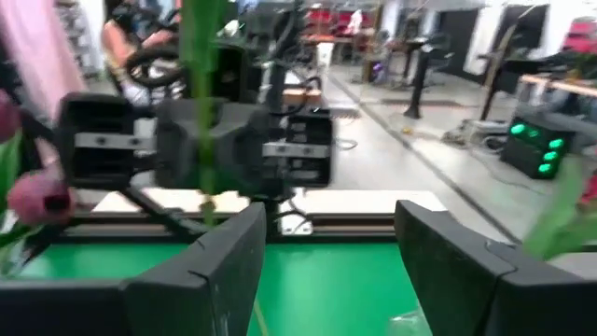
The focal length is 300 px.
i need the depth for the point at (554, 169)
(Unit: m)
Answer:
2.725 metres or so.
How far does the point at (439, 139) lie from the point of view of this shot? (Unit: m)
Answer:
Estimated at 3.599 metres.
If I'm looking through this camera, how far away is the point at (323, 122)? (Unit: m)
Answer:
I'd say 0.230 metres.
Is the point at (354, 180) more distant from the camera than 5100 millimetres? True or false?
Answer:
False
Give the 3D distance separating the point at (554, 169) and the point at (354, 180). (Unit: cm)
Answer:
About 189.2 centimetres apart.
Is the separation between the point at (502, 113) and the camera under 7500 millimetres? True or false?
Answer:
True
